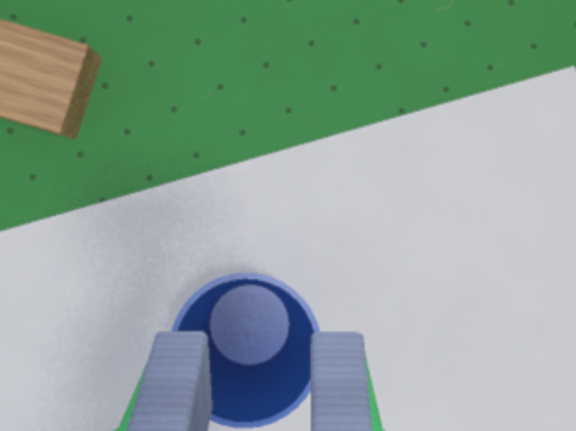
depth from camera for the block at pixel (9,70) 44.9 cm
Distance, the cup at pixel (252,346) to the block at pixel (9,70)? 21.8 cm
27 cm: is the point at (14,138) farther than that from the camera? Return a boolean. true
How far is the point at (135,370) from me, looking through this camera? 49.2 cm
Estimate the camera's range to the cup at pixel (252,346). 49.0 cm
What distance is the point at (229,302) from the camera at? 49.0 cm
